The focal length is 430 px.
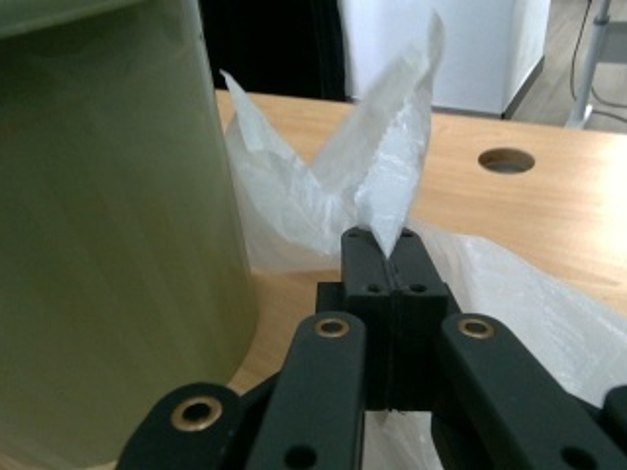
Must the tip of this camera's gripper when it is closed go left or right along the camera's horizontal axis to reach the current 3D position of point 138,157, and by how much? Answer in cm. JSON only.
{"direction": "left", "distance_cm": 7.6}

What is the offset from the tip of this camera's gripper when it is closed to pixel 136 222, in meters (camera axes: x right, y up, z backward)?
(-0.081, 0.013, -0.049)

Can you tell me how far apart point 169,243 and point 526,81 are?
2.126 metres

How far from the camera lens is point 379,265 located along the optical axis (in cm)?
9.3

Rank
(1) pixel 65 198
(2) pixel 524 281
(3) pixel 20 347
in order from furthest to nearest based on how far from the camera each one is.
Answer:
(2) pixel 524 281 → (3) pixel 20 347 → (1) pixel 65 198

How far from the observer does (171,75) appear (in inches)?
5.97

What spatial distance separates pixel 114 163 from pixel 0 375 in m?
0.093

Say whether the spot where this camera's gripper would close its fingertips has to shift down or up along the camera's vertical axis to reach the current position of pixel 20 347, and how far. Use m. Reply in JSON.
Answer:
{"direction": "down", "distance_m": 0.032}

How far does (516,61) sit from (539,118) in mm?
254

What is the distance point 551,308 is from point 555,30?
309.3 cm

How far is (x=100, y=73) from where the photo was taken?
0.129m

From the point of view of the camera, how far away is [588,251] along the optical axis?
0.903 feet

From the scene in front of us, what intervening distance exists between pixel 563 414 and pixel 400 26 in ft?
6.207

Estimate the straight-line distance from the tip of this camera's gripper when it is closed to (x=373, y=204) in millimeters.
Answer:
21

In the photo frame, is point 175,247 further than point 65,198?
Yes

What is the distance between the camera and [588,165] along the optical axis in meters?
0.355

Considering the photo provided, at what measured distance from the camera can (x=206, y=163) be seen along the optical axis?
0.183 m

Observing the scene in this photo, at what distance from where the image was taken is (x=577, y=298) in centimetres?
23.2

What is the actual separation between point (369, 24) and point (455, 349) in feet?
6.314

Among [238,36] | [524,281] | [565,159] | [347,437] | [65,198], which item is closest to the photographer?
[347,437]

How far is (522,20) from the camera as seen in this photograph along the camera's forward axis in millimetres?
1600

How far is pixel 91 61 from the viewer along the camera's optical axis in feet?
0.412

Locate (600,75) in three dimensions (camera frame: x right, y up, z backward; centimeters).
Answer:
(140.0, 78.0, -197.8)

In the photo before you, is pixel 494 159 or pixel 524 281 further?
pixel 494 159

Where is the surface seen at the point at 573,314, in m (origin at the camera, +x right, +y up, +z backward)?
(0.144, -0.044, -0.225)

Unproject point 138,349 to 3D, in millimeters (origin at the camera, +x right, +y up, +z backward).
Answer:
(-75, -50, -188)

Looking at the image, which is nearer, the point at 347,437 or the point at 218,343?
the point at 347,437
